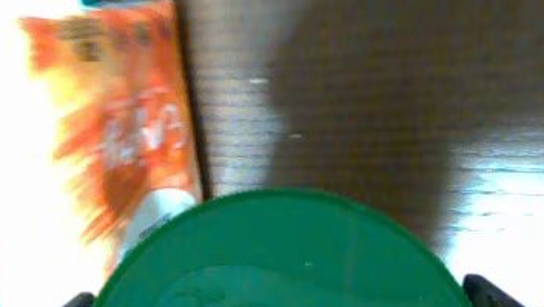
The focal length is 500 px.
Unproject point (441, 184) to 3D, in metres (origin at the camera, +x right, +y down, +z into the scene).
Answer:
(0.042, 0.008, 0.125)

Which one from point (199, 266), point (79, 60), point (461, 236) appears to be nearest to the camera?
point (199, 266)

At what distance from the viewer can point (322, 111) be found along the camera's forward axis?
130 mm

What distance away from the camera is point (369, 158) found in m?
0.130

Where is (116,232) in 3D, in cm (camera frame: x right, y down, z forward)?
(-3.8, 1.9, 12.1)

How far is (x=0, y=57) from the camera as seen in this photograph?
9.6 centimetres

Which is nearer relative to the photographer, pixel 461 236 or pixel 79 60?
pixel 79 60

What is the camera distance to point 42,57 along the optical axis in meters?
0.099

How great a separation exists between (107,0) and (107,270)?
7.7 centimetres

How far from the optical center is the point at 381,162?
0.423ft

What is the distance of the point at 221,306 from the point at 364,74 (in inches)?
2.76

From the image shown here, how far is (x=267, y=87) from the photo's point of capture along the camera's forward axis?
0.134m

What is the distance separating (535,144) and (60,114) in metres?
0.104

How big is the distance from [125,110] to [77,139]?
1.5cm

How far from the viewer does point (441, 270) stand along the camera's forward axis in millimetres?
78

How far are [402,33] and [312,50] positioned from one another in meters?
0.023

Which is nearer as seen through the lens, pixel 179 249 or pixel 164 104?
pixel 179 249

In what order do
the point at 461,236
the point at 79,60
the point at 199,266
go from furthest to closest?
the point at 461,236 > the point at 79,60 > the point at 199,266

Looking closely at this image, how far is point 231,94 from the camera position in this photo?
0.139 metres

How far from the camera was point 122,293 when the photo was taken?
0.077 meters

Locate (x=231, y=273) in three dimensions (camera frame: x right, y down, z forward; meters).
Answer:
(-0.006, 0.019, 0.078)

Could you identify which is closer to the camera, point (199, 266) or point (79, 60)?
point (199, 266)
